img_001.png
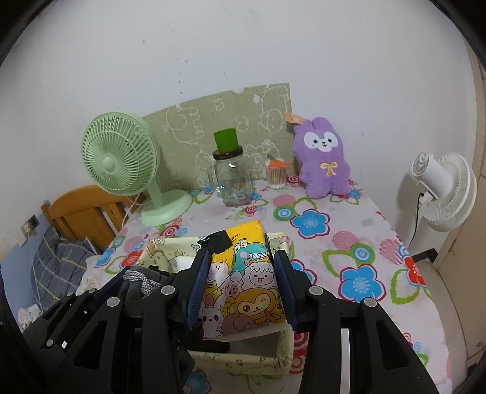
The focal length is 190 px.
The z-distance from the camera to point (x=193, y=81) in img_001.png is 430 millimetres.
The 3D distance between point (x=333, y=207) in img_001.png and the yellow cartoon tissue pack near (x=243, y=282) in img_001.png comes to 366 millimetres.
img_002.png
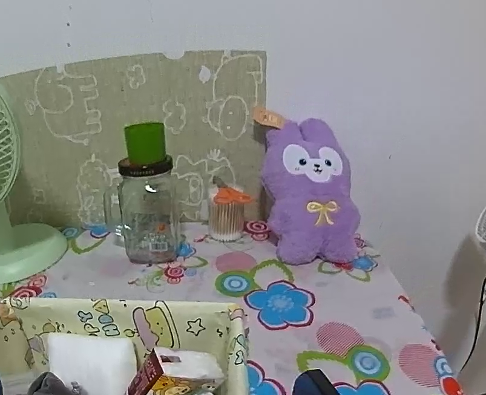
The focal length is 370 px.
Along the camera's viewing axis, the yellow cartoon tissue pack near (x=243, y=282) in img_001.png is 99 millimetres out.
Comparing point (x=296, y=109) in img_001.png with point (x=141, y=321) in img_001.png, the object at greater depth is point (x=296, y=109) in img_001.png.
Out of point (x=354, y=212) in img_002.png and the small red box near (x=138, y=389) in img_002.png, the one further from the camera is point (x=354, y=212) in img_002.png.
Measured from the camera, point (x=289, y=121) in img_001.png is 457 millimetres away.
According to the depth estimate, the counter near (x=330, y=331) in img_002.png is 382 millimetres from the camera.
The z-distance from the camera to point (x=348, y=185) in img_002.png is 544 millimetres.
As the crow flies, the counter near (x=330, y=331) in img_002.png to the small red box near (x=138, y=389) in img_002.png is 247 millimetres.
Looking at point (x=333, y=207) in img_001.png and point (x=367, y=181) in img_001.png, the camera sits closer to point (x=333, y=207) in img_001.png.
